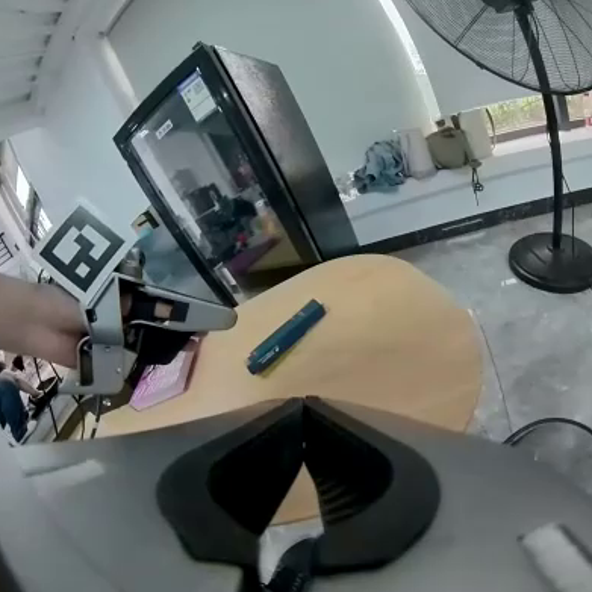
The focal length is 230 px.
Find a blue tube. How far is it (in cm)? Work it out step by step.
Pixel: (286, 338)
Endpoints: (249, 369), (323, 305)
Apparent size = sqrt((323 - 249)^2 + (369 - 305)^2) = 98 px
True size: about 17.1 cm
Depth = focal length * true size / apparent size = 230 * 17.1 / 98 = 40.1 cm
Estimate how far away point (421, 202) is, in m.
1.10
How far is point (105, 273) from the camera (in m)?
0.14
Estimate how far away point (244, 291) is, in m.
0.78
